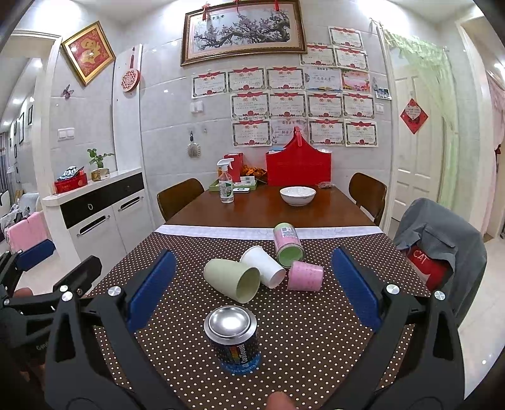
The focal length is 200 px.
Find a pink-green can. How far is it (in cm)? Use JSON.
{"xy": [288, 245], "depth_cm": 44.5}
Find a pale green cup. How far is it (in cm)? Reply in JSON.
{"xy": [235, 279], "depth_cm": 33.3}
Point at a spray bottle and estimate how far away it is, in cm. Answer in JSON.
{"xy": [225, 178], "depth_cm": 95.7}
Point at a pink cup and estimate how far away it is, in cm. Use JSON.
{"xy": [305, 276], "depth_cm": 35.5}
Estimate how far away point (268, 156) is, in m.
1.21
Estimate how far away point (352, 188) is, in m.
1.18
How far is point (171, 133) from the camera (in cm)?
143.4
